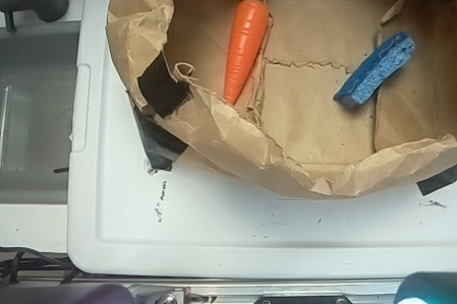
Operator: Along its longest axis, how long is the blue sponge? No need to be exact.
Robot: 7 centimeters
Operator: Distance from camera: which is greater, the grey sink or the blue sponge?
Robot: the grey sink
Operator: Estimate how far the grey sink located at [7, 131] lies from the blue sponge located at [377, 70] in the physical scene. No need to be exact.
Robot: 35 centimeters
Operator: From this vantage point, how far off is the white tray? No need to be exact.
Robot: 29 centimeters
